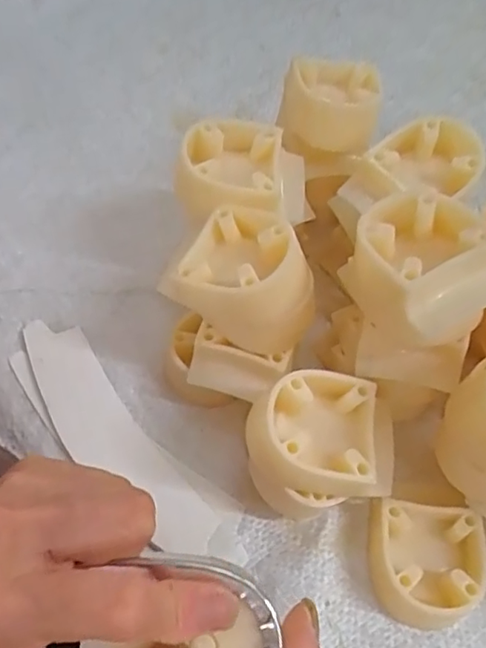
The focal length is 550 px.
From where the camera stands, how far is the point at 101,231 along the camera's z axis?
0.340 meters

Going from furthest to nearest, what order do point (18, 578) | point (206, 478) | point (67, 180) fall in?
point (67, 180), point (206, 478), point (18, 578)

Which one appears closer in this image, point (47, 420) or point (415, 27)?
point (47, 420)

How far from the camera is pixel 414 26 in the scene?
0.457 metres

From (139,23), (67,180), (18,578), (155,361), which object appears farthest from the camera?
(139,23)

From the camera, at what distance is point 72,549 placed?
0.526 feet

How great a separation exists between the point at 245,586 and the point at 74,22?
17.10 inches

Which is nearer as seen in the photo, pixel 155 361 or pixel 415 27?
pixel 155 361

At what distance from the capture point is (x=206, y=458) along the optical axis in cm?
27.1

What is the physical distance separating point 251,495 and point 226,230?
0.126 m

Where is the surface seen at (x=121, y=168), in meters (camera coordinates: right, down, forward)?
(-0.080, -0.100, 0.368)

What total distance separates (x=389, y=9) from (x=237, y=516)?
0.419m

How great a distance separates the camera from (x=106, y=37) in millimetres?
434

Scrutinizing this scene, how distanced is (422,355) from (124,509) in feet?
0.486

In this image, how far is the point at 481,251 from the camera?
0.211 meters

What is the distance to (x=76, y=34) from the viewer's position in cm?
43.4

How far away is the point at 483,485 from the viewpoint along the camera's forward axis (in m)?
0.227

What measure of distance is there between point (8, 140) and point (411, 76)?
0.959ft

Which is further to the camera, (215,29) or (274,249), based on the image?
(215,29)

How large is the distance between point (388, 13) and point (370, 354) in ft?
1.116

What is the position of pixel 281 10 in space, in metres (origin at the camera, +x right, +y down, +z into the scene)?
(0.031, -0.250, 0.464)

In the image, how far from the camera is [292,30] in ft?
1.480

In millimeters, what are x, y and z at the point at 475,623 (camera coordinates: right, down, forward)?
(103, 134, 238)
